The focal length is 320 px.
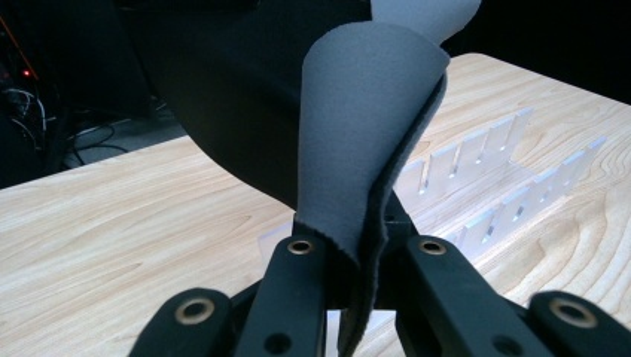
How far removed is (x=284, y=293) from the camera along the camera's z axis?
6.2 centimetres
